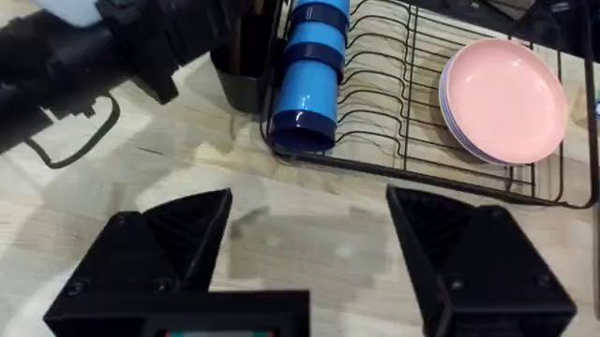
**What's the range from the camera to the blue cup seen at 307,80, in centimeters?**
37.0 cm.

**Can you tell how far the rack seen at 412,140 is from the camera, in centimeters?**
47.4 cm.

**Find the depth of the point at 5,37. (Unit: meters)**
0.183 m.

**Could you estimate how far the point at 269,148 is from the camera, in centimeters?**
43.8 cm.

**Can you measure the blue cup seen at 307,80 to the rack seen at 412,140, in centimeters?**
18.8 cm.

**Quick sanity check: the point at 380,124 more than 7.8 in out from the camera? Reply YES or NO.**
YES.

